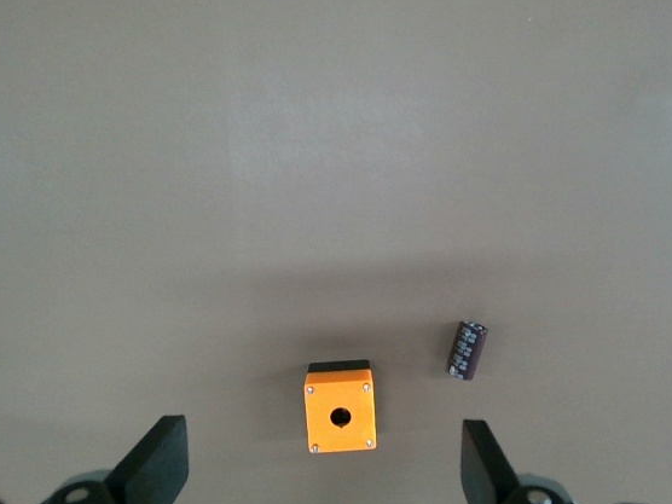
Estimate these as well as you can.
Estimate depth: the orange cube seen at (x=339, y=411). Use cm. 51
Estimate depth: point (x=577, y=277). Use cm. 53
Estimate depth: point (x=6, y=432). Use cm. 56
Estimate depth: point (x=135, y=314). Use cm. 54
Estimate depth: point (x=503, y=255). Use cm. 53
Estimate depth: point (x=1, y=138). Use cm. 52
